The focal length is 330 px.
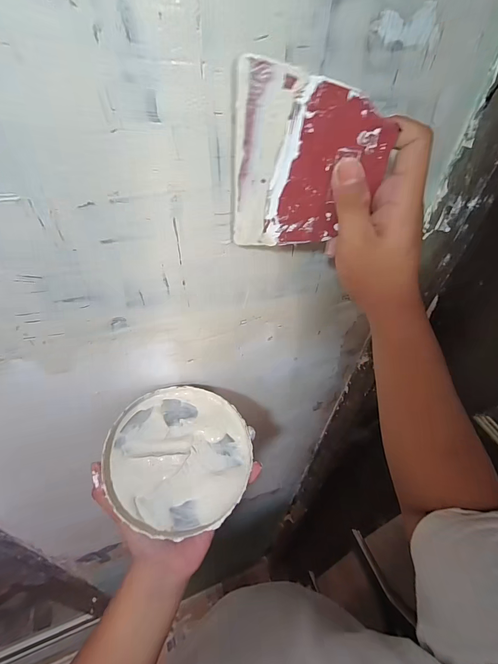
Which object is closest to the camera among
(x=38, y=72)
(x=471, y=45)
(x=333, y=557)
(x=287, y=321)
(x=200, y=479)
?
(x=38, y=72)

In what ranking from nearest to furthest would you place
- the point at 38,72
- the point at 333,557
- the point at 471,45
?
the point at 38,72
the point at 471,45
the point at 333,557

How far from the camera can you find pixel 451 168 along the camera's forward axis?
316mm

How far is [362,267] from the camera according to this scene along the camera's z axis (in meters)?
0.243

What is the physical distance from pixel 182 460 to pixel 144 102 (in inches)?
12.25

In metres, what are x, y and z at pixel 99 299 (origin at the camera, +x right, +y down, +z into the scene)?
(-0.130, -0.028, 0.284)

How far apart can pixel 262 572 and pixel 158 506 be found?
1518 millimetres

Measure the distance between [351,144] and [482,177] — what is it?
0.157 metres

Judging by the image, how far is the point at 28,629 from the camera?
1.428m

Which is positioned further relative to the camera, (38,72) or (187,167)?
(187,167)

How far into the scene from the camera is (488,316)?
0.405 metres

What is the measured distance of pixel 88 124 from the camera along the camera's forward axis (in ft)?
0.647

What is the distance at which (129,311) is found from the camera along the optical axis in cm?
30.5

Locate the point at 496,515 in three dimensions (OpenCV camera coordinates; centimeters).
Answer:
(22.7, 16.8, 29.9)

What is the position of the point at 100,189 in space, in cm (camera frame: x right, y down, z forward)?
(-10.2, -9.8, 22.5)

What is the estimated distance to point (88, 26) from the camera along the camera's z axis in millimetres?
170

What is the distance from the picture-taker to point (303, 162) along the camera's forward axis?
232 mm

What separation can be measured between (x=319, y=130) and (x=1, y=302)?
0.265 meters

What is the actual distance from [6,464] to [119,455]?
161 millimetres

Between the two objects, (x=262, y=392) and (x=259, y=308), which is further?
(x=262, y=392)

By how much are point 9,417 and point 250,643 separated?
0.345m

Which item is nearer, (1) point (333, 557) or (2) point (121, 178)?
(2) point (121, 178)

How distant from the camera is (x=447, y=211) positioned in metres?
0.330
